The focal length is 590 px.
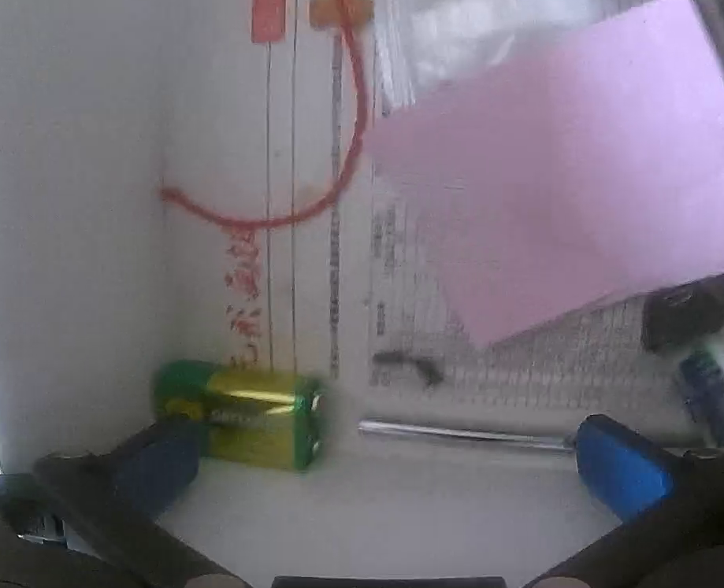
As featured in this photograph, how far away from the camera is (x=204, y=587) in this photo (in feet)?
0.208

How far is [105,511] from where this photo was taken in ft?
0.250

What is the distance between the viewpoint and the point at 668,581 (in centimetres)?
5.8

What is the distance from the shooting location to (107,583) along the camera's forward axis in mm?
61
